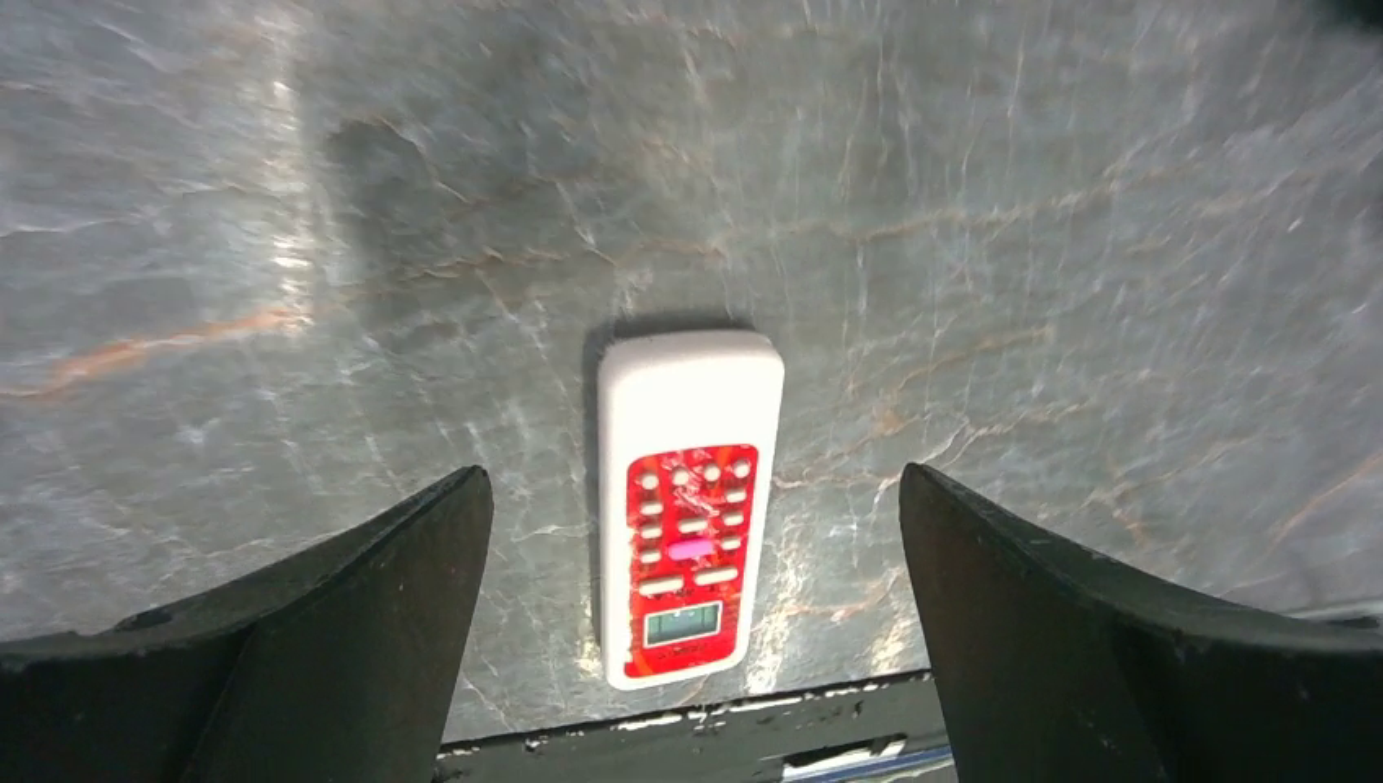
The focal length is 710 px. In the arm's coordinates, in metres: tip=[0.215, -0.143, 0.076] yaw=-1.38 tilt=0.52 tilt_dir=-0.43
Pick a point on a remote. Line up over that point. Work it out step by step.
Remote: at (689, 387)
Going straight down, the gripper lands at: (636, 384)
Error right in the image ≈ 0.015 m
Error up in the image ≈ -0.004 m
Image right, in the arm's axes = (cos(yaw), sin(yaw)) = (cos(-1.38), sin(-1.38)) = (0.190, -0.982)
Image up, in the arm's axes = (-sin(yaw), cos(yaw)) = (0.982, 0.190)
Move = error right × image right + error up × image up = 0.015 × (0.190, -0.982) + (-0.004) × (0.982, 0.190) = (-0.001, -0.015) m
New position = tip + move = (0.215, -0.143) + (-0.001, -0.015) = (0.214, -0.158) m
Length of the move = √((-0.001)² + (-0.015)²) = 0.015 m
Lined up already (within 0.02 m)? 0.015 < 0.02, so yes
